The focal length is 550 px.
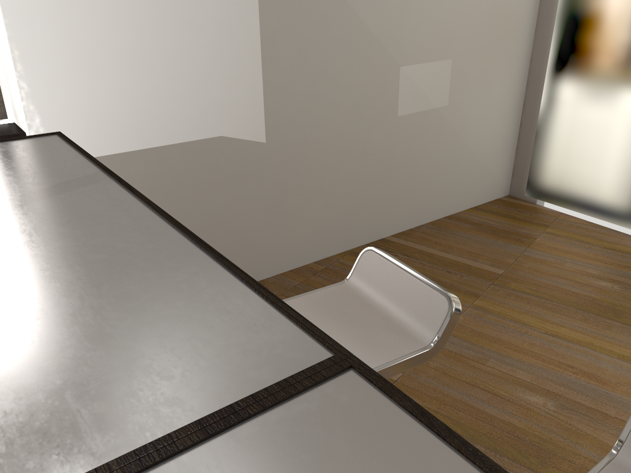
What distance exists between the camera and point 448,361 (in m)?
2.51

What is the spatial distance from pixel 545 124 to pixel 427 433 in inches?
155

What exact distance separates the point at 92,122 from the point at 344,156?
1.45 meters

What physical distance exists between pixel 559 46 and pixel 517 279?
1.78m

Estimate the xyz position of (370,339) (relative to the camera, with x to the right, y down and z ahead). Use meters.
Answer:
(0.14, 0.27, 1.41)

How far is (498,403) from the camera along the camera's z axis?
226 centimetres

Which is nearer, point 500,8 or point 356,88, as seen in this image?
point 356,88

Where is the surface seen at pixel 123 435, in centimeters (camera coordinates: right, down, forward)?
(-21, 21, 59)

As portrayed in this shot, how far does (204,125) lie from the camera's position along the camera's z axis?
2.64 metres

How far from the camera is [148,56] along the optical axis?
237cm

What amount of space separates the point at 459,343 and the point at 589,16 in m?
2.47

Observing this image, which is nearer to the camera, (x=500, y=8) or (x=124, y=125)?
(x=124, y=125)

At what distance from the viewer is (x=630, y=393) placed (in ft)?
7.57

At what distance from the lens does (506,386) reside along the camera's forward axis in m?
2.35

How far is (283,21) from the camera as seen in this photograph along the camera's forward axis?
270 cm

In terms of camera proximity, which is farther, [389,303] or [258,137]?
[258,137]

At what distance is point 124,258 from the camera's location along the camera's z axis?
0.97 m

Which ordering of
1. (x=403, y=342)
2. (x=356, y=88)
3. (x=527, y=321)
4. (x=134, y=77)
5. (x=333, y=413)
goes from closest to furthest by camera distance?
1. (x=333, y=413)
2. (x=403, y=342)
3. (x=134, y=77)
4. (x=527, y=321)
5. (x=356, y=88)

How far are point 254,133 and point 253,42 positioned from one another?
1.46ft

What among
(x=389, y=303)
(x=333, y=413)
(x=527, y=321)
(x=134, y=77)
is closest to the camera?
(x=333, y=413)

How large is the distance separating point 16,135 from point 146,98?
0.55m

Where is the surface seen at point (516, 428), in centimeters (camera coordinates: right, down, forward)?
(78, 75, 213)

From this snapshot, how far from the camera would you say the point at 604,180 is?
380 centimetres
